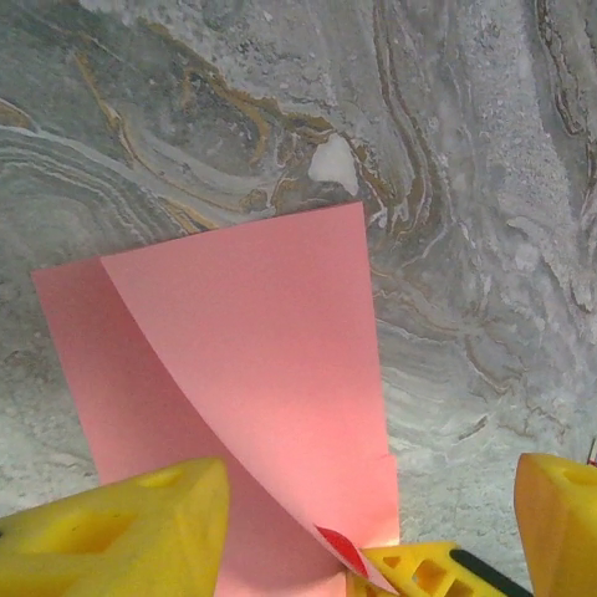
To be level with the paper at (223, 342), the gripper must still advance 2.2 in.
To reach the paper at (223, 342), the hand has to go left.
